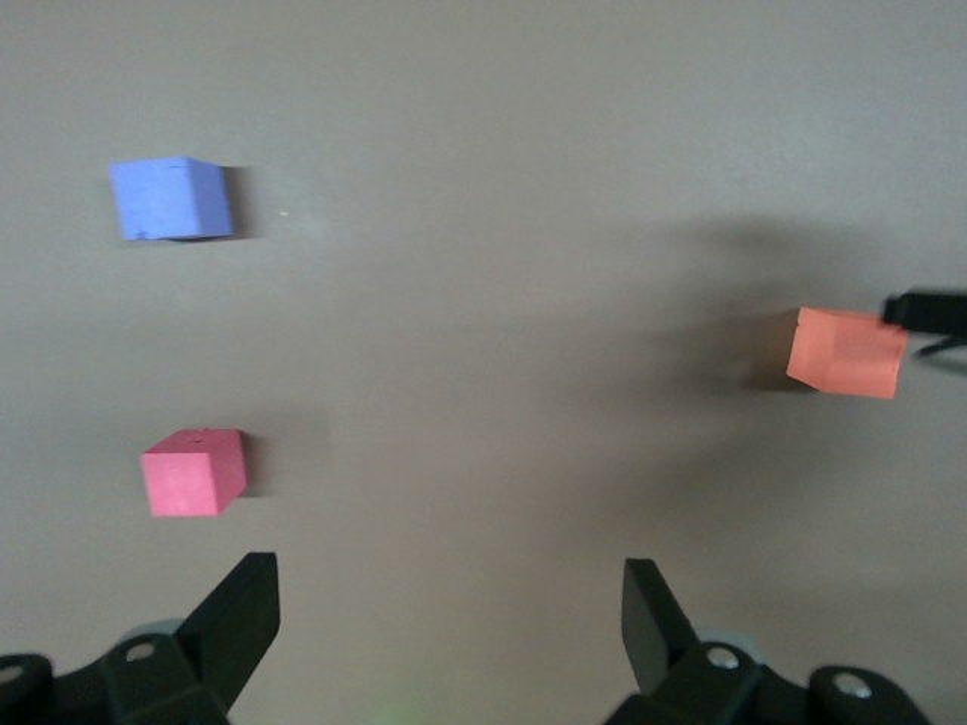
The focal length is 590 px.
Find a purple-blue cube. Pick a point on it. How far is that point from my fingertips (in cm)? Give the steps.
Where the fingertips would meet: pixel (451, 590), depth ≈ 16.4 cm
Purple-blue cube: pixel (171, 198), depth ≈ 45.1 cm
Forward = object depth - fingertip depth = 45.1 - 16.4 = 28.7 cm
Right of the fingertips ≈ -23.6 cm
Down from the fingertips ≈ -19.5 cm
Total distance = √(forward² + right² + down²) = √(28.7² + (-23.6)² + (-19.5)²) = 42.0 cm
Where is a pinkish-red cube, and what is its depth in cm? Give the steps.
Location: (191, 473)
Edges: (194, 429), (194, 515)
Size in the image = 515 - 429 = 86 px
Real size ≈ 8.0 cm
Depth = focal length · real size / size in the image = 590 · 8.0 / 86 = 54.9 cm
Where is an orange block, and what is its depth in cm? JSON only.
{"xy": [846, 352], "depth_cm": 46.4}
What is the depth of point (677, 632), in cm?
11.5
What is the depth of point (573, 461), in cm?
55.2
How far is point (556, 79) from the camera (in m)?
0.478
